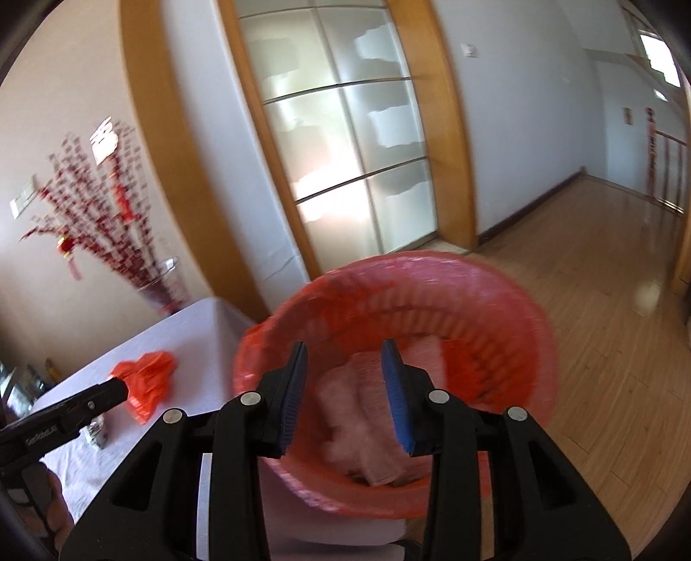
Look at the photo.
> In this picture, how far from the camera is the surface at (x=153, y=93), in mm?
About 516 mm
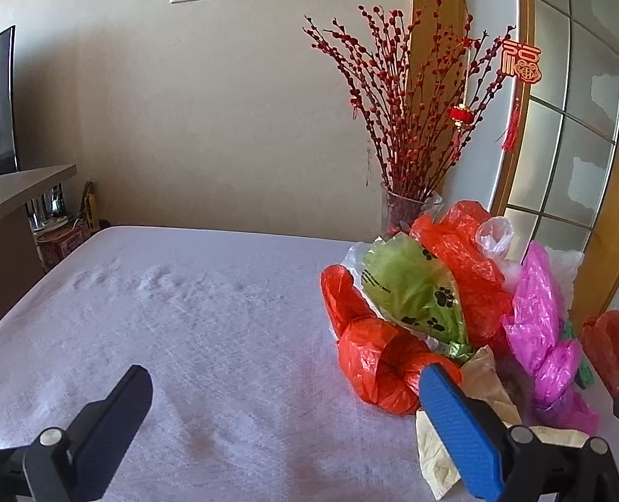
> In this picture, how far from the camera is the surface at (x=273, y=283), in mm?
About 356 mm
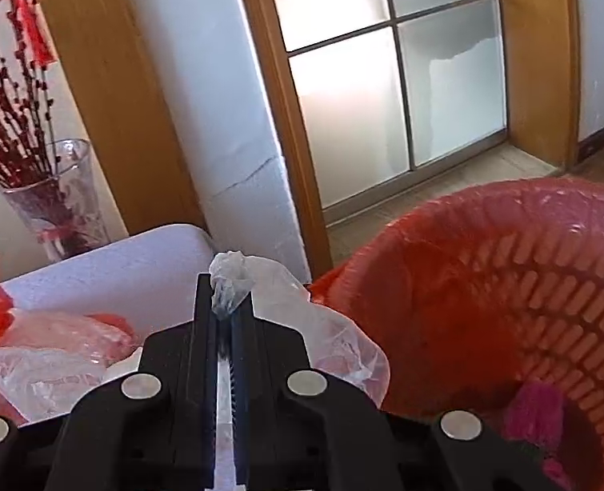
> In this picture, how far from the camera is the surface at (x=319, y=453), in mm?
About 74 mm
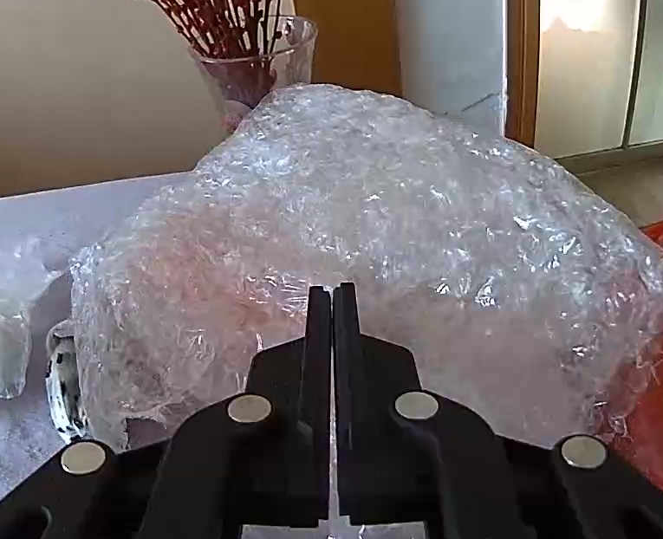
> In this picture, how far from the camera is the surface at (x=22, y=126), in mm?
About 883 mm
